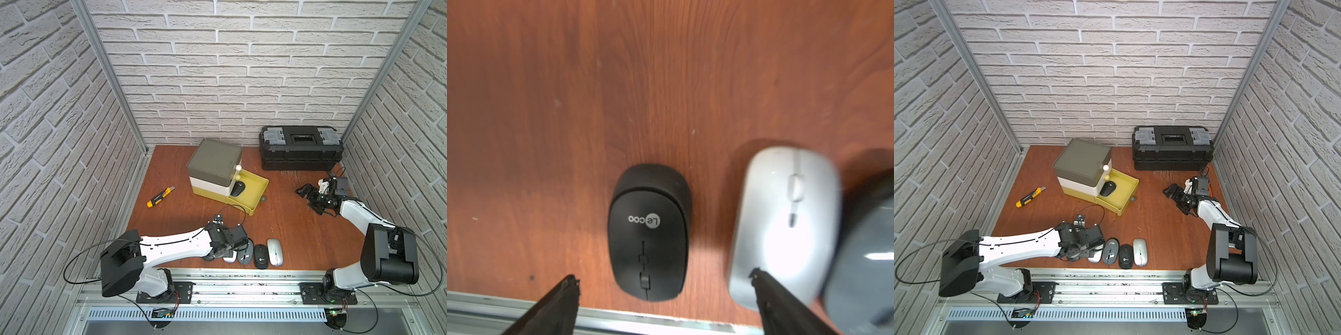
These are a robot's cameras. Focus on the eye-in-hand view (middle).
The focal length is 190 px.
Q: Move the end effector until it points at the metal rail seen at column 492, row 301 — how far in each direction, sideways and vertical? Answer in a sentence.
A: To face the metal rail seen at column 492, row 301 head-on, the hand should translate 0.183 m left and 0.111 m down.
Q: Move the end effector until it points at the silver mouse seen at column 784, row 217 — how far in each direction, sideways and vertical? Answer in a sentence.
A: To face the silver mouse seen at column 784, row 217 head-on, the hand should translate 0.071 m right and 0.013 m up.
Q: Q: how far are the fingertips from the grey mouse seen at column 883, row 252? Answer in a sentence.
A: The gap between the jaw tips and the grey mouse seen at column 883, row 252 is about 0.127 m.
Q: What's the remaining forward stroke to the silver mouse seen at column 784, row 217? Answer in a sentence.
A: The silver mouse seen at column 784, row 217 lies ahead of the gripper tips, along the gripper axis, by 0.028 m.
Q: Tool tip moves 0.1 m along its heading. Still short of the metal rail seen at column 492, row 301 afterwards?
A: Nope.
